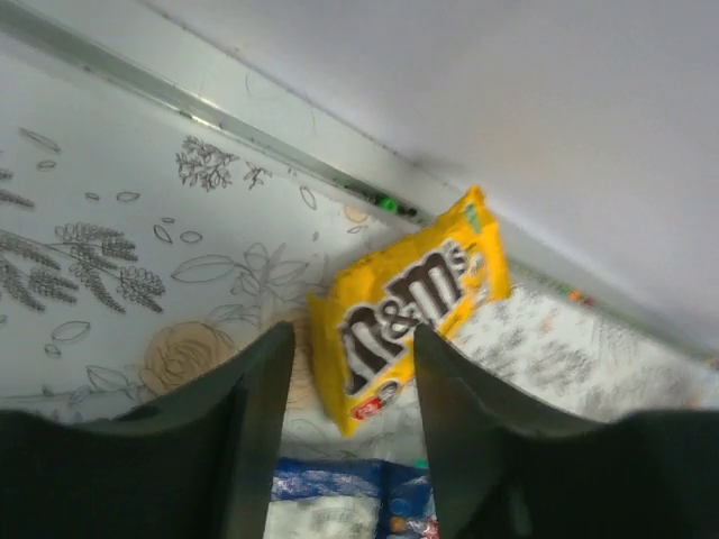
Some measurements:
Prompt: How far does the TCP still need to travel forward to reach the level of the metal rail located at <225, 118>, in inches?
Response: 2.6 inches

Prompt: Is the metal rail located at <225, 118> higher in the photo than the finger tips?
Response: yes

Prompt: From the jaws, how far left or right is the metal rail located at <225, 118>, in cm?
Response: 4.6 centimeters left

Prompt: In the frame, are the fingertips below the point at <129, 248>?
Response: yes

